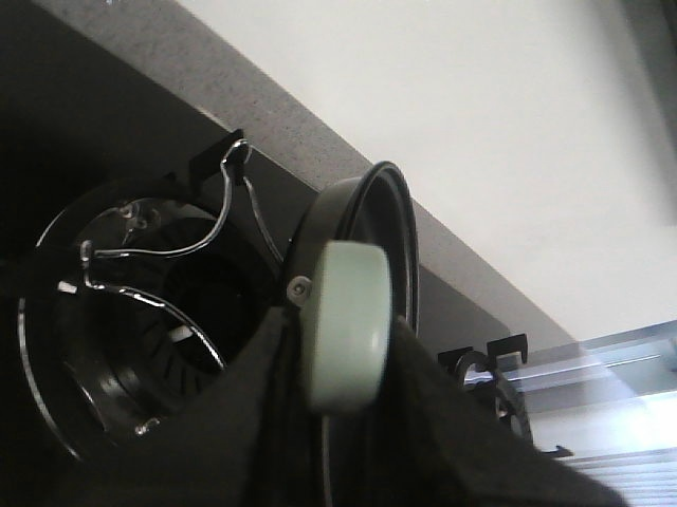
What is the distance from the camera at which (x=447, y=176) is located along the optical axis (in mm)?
616

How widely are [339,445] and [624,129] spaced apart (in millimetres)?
525

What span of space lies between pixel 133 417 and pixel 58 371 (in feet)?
0.138

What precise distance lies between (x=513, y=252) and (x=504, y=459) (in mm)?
752

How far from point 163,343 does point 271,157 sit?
9.20 inches

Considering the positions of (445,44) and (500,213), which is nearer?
(445,44)

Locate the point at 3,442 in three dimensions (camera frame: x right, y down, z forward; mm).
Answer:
(-138, 87, 214)

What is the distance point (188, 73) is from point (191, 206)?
136 millimetres

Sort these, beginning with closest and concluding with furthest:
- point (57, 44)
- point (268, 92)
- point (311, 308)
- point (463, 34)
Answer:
point (311, 308), point (57, 44), point (463, 34), point (268, 92)

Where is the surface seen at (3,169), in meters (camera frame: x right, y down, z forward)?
(-0.166, -0.030, 0.258)

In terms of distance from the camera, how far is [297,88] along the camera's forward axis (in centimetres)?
49.9

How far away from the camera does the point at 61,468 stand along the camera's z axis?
8.91 inches

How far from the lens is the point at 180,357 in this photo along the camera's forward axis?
26.1 cm

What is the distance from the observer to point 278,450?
8.9 cm

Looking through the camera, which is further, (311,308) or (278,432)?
(311,308)

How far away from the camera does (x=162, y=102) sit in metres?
0.368

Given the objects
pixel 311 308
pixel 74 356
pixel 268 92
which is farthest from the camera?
pixel 268 92

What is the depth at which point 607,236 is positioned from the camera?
2.444ft

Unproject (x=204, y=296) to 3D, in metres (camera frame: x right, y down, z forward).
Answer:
(-0.075, 0.037, 0.291)

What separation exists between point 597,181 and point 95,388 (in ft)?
1.944

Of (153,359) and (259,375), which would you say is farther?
(153,359)

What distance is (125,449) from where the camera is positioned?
6.1cm

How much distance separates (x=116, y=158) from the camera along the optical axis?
0.317 meters
